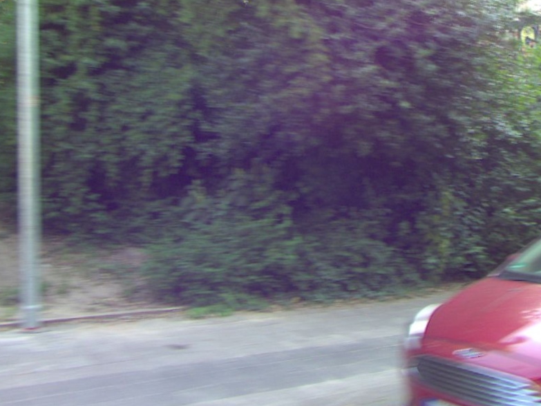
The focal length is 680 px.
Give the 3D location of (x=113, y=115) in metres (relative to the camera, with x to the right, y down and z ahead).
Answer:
(-2.12, -1.13, 9.08)

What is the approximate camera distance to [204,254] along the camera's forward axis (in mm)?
7926

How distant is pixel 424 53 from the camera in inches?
337

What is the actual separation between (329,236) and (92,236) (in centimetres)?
322

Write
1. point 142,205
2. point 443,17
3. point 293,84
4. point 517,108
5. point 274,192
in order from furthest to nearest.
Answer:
point 517,108, point 274,192, point 142,205, point 443,17, point 293,84

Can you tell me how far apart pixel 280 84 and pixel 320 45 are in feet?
2.11

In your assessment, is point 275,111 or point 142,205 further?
point 142,205

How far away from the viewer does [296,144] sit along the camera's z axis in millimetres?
8401

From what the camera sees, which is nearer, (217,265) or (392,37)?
(217,265)

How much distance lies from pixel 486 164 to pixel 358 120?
4269 mm

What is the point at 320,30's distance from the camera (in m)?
7.73

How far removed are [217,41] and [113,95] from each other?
1.63m

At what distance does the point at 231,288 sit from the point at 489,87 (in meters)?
3.95

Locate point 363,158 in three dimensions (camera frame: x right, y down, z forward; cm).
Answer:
(157, -73, 1152)

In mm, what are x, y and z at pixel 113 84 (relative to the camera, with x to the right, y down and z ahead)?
(-2155, -1554, 9213)

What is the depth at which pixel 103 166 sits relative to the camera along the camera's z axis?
961 centimetres

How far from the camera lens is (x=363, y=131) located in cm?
849

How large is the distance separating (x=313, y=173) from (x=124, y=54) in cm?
309

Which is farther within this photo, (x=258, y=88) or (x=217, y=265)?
(x=258, y=88)

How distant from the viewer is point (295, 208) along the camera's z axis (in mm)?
10118

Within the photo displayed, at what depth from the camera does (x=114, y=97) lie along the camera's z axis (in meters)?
9.12

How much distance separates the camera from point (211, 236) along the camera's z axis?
28.9ft

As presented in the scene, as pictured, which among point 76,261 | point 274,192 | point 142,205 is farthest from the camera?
point 274,192
